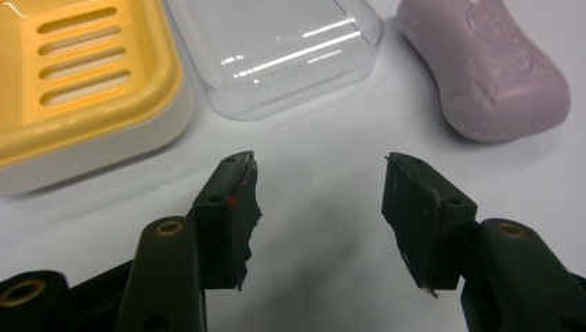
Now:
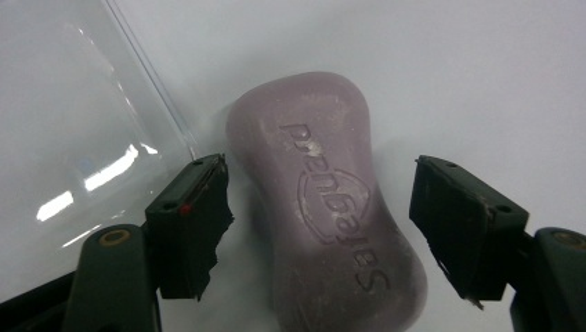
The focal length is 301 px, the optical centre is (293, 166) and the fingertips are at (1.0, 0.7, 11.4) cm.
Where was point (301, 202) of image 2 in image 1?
[470, 23]
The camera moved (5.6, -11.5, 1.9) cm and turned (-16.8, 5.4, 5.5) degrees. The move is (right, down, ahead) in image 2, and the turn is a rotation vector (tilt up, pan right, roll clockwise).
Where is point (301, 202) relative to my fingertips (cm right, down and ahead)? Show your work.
Same point in image 1: (470, 23)
Lens distortion: small
Without the rotation = (470, 23) rotated by (16.8, -5.4, -5.5) degrees = (446, -114)
Shift in y = -114 − 202 = -316 px
Pixels from centre = -114 − 166 = -280 px
Depth = (focal length × move down − pixels from centre × move ahead) ÷ shift = (301 × (-11.5) − (-280) × 1.9) ÷ (-316) = (-3461.5 − (-532)) ÷ (-316) = -2929.5 ÷ (-316) = 9.3 cm
Right of the camera = (x − centre x) × depth ÷ focal length = (301 − 293) × 9.3 ÷ 301 = 0.2 cm
Down from the camera = (y − centre y) × depth ÷ focal length = (202 − 166) × 9.3 ÷ 301 = 1.1 cm
Offset = (right, down, depth) − fingertips = (0.2, 1.1, 9.3) − (1.0, 0.7, 11.4) = (-0.8, 0.4, -2.1) cm
Would the fingertips close on that exact spot? yes
